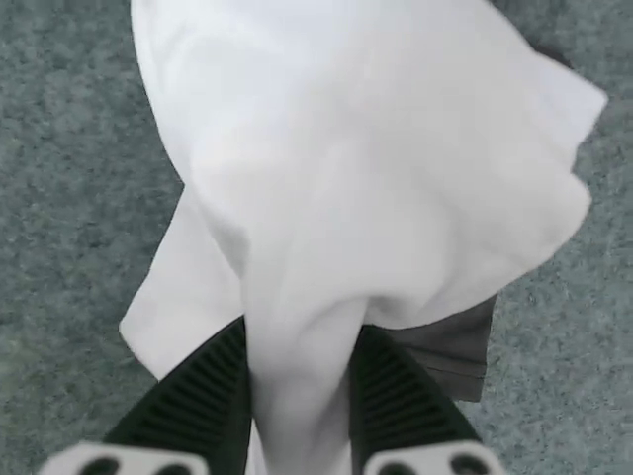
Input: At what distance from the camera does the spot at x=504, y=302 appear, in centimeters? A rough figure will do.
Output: 25 cm
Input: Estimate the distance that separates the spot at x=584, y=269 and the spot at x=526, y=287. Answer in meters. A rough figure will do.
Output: 0.04 m
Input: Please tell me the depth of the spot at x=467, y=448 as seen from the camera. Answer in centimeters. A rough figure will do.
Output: 7 cm
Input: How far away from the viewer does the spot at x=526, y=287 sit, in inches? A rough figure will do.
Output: 10 in
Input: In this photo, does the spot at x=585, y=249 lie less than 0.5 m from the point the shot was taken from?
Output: Yes
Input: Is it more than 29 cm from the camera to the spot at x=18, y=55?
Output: No
